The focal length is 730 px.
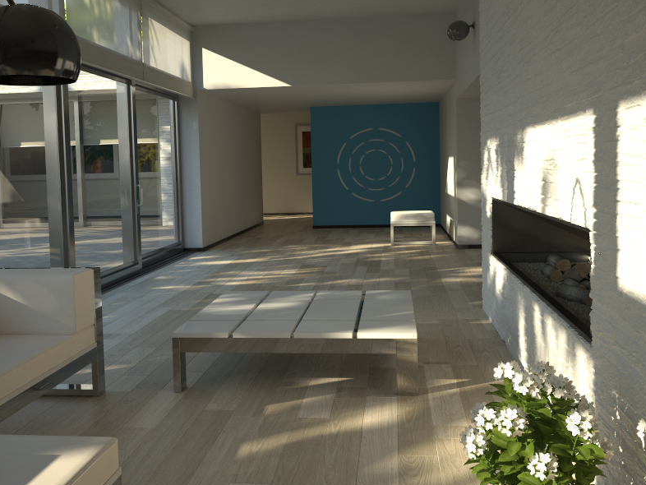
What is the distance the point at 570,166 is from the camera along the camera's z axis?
278 centimetres

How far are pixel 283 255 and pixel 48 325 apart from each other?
602 centimetres

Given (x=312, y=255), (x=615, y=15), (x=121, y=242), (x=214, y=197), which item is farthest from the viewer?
(x=214, y=197)

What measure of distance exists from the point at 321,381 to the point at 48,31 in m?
2.49

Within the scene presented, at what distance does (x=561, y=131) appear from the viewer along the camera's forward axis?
115 inches

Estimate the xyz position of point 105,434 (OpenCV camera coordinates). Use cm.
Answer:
(-93, 82, 313)

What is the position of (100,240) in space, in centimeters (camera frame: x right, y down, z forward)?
(-215, -2, 699)

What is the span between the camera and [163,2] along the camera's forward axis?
27.0 feet

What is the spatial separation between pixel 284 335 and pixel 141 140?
5427mm

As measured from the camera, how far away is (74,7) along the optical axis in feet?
19.8

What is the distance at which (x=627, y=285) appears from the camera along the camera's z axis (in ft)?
7.10

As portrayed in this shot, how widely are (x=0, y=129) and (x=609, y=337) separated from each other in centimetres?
428

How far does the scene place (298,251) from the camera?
975 centimetres

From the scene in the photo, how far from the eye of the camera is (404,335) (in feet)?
11.7

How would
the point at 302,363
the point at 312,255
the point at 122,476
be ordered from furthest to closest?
1. the point at 312,255
2. the point at 302,363
3. the point at 122,476

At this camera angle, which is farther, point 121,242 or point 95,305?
point 121,242

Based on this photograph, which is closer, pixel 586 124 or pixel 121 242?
pixel 586 124

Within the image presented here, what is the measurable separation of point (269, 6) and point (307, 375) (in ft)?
19.3

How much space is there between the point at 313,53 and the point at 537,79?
6511 millimetres

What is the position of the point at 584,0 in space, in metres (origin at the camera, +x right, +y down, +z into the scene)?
(0.90, -0.84, 2.51)

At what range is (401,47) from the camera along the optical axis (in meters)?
9.40

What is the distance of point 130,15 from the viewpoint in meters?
7.35
